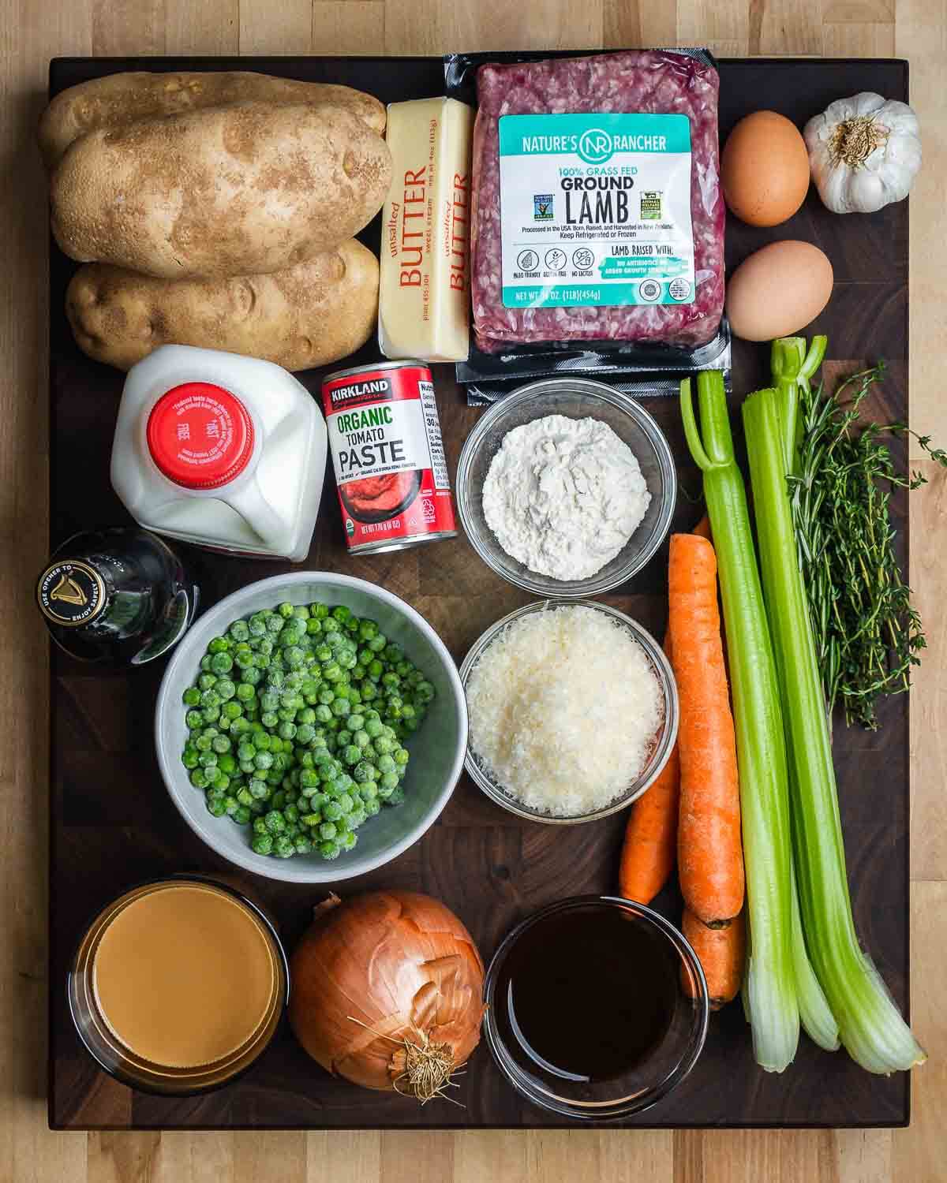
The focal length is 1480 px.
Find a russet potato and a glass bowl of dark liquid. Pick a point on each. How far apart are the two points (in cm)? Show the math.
Russet potato: at (181, 98), depth: about 67.4 cm
Glass bowl of dark liquid: at (596, 1007), depth: about 68.9 cm
Difference across the image: about 46.0 cm
Depth difference = 68.9 - 67.4 = 1.5 cm
Distance = sqrt(difference across the image^2 + depth difference^2) = sqrt(46.0^2 + 1.5^2) = 46.0 cm
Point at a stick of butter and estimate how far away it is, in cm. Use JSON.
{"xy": [428, 233], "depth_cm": 69.1}
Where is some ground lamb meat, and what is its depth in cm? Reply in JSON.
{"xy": [594, 97], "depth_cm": 68.5}
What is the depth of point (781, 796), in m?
0.707
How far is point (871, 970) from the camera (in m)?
0.705
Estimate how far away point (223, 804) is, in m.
0.663
